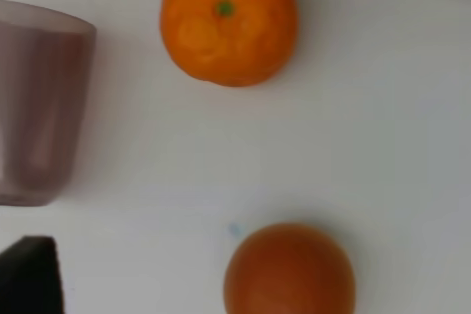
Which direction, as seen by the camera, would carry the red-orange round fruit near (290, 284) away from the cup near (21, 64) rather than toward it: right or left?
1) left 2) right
2)
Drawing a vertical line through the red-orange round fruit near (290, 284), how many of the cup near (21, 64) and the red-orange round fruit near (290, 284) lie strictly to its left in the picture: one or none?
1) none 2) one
2)
